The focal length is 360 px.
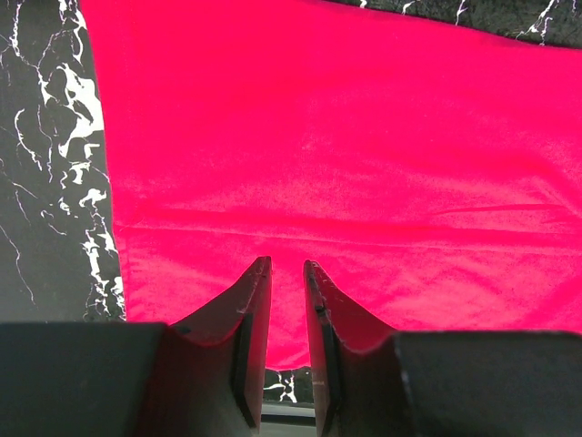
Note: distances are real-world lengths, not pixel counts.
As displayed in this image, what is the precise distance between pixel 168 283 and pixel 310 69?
19.1 cm

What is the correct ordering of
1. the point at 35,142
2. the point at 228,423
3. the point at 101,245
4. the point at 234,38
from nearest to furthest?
the point at 228,423, the point at 234,38, the point at 35,142, the point at 101,245

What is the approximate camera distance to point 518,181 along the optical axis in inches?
8.77

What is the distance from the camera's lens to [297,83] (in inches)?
7.78

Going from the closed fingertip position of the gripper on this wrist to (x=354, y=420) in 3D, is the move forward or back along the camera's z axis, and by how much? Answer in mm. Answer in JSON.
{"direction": "back", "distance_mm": 92}

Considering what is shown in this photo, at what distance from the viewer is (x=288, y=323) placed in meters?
0.30

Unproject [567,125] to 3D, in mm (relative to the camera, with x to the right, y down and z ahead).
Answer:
(160, -56, 203)

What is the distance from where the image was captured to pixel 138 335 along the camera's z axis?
3.3 cm

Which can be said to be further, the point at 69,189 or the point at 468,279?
the point at 468,279

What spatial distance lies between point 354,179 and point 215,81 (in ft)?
0.33

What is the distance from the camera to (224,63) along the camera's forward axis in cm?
19.3

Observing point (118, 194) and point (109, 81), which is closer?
point (109, 81)

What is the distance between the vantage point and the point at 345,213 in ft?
0.79

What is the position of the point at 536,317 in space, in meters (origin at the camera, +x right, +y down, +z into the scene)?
(0.201, 0.078, 0.287)

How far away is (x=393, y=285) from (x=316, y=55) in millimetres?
175

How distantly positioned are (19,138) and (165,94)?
10.5 centimetres

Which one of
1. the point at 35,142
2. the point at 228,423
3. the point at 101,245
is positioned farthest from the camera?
the point at 101,245

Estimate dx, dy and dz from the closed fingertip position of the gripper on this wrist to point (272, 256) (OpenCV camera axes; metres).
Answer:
(-0.013, 0.006, 0.112)

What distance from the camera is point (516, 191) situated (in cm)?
22.7

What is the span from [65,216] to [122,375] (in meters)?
0.27

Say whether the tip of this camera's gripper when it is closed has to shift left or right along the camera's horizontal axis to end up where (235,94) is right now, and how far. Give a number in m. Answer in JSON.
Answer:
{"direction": "left", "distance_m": 0.030}

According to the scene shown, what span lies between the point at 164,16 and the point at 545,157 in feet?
0.76

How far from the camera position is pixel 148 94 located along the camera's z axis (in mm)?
203

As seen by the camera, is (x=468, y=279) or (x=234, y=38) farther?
(x=468, y=279)

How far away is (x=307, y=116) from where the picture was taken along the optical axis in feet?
0.68

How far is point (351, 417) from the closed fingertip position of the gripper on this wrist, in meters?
0.09

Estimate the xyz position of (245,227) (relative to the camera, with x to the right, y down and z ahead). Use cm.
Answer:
(-3.2, 0.4, 24.7)
